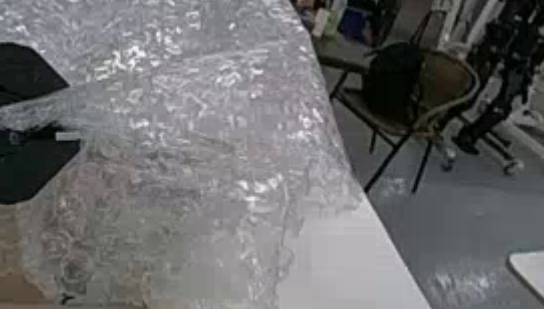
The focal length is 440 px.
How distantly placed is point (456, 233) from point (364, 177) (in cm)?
55.7

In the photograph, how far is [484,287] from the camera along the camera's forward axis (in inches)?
81.16

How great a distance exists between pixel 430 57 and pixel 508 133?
2.02m

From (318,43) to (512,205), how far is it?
1.97m

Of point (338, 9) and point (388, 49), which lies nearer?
point (338, 9)

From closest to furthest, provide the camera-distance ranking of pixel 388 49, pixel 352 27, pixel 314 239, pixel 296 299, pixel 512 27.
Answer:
1. pixel 296 299
2. pixel 314 239
3. pixel 388 49
4. pixel 512 27
5. pixel 352 27

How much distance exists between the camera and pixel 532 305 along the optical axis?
2071mm

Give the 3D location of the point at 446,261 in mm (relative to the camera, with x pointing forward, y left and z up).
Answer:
(2134, -829, -508)

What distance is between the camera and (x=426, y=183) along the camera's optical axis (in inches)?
106.13

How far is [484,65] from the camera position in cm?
286.8

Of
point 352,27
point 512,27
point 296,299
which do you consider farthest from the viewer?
point 352,27

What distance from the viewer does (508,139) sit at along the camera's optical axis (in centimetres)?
370.5

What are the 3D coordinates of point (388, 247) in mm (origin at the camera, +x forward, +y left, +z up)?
(635, -165, -132)

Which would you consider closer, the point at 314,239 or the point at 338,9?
the point at 314,239

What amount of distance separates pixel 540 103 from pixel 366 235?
4.61m

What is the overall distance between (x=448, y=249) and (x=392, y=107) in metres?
0.76

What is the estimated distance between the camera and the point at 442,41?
3408 mm

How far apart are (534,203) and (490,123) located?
59.5 centimetres

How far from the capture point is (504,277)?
2.18 metres

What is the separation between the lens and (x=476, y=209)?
262.5 centimetres

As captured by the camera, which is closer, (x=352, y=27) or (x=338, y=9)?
(x=338, y=9)

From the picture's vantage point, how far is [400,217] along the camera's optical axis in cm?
229.9

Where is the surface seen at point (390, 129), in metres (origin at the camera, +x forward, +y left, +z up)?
(2.039, -0.549, 0.120)
